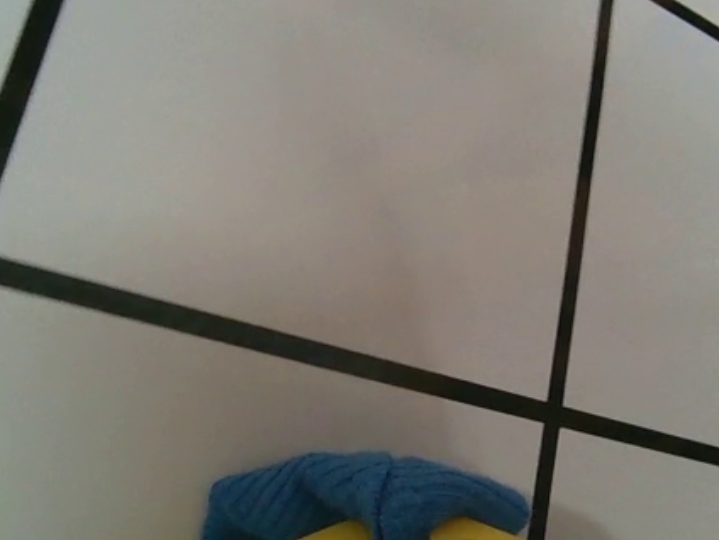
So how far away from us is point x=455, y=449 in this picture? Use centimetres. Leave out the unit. 11.4
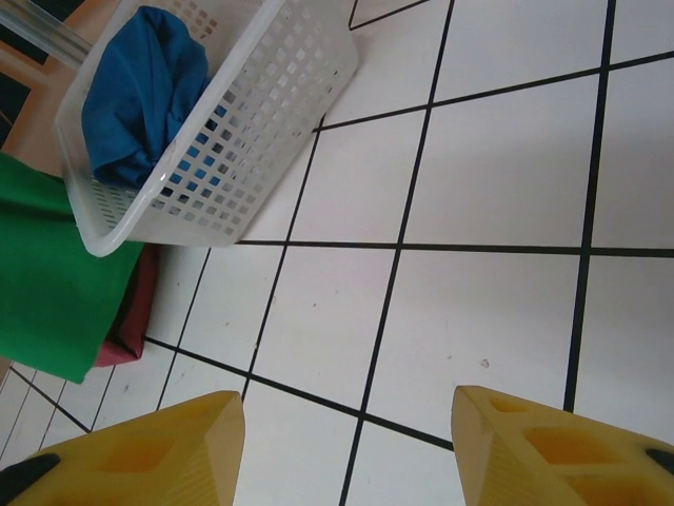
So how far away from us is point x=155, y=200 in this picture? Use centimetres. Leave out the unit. 26.2
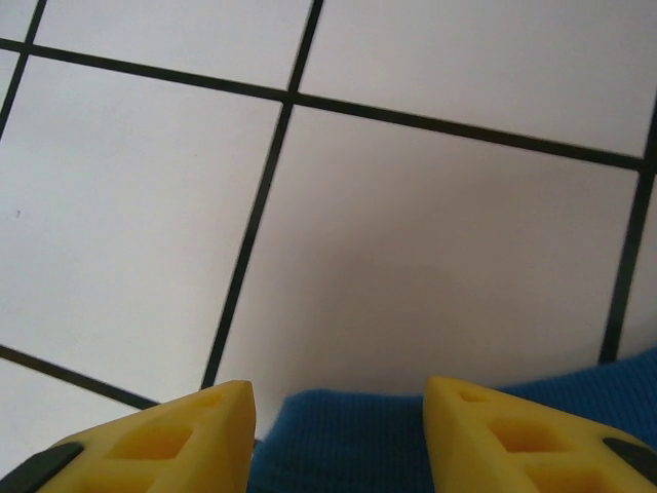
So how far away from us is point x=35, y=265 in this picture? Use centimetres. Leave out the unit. 13.1
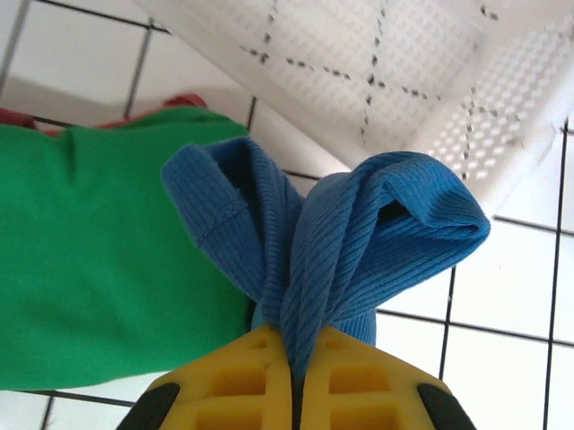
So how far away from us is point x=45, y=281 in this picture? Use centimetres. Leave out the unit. 21.7
